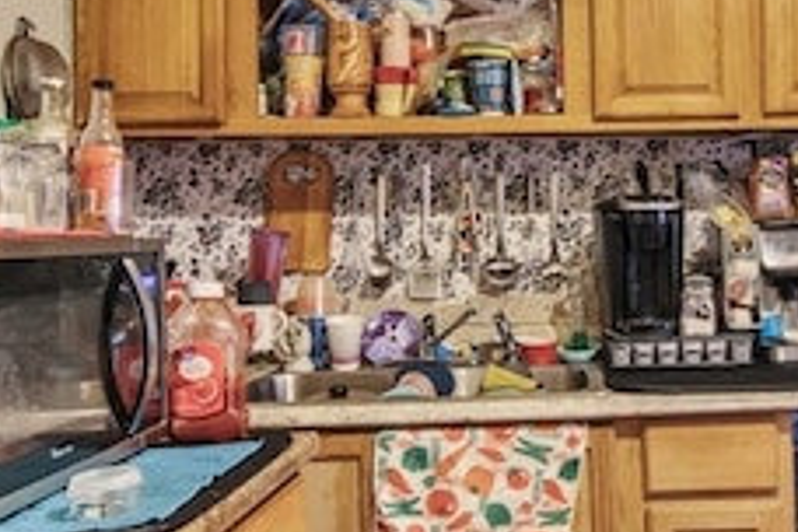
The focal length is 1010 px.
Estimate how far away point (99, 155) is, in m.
1.718
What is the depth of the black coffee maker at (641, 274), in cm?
237.5
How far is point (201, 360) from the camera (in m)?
1.688
